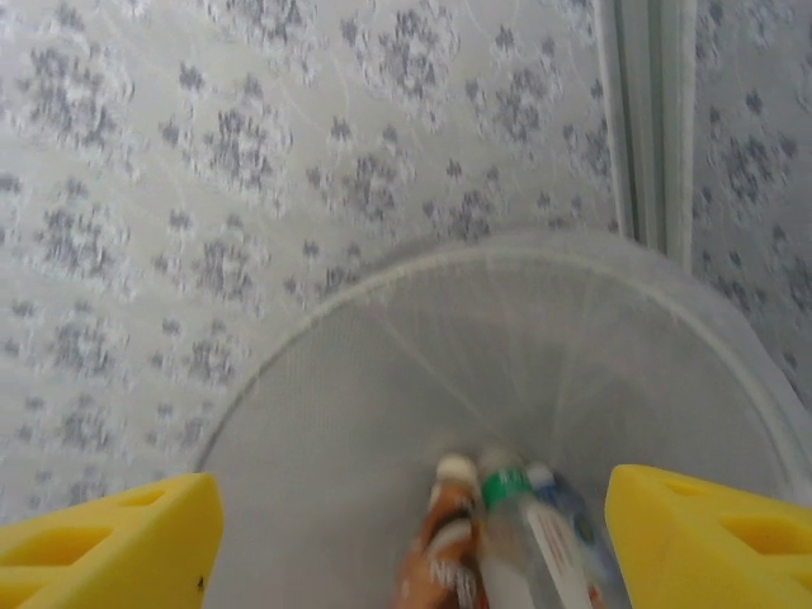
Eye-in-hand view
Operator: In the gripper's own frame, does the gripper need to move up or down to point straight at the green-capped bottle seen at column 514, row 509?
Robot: down
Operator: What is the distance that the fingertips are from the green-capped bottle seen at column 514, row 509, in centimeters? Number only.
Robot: 28.6
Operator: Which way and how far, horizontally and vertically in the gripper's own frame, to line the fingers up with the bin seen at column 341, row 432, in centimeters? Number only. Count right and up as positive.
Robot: (-4.3, -14.0)
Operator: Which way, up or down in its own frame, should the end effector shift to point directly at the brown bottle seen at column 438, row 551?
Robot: down
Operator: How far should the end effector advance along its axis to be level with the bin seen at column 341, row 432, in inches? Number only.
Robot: 7.4
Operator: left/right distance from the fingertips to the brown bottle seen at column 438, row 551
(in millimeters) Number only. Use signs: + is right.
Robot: 20
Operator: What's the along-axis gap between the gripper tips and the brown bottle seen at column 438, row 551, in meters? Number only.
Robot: 0.159
